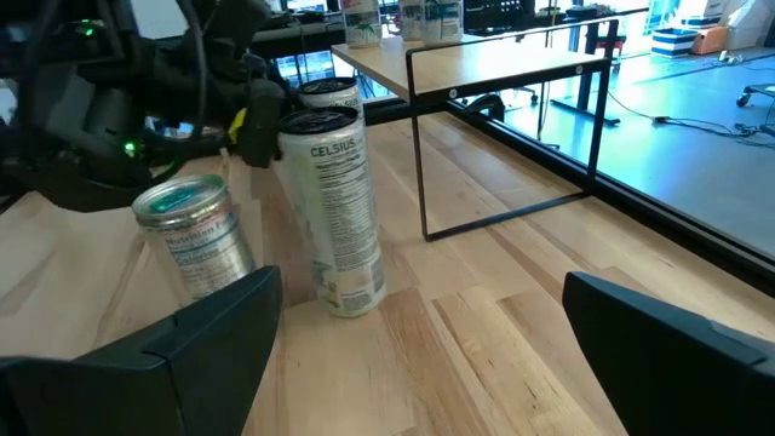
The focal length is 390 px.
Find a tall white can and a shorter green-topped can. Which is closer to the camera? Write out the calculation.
Tall white can: at (333, 207), depth ≈ 26.1 cm
Shorter green-topped can: at (188, 236), depth ≈ 22.2 cm
Compare the depths: 22.2 < 26.1
Closer: shorter green-topped can
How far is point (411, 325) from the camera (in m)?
0.30
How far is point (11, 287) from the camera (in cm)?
40.1
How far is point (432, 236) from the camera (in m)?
0.40
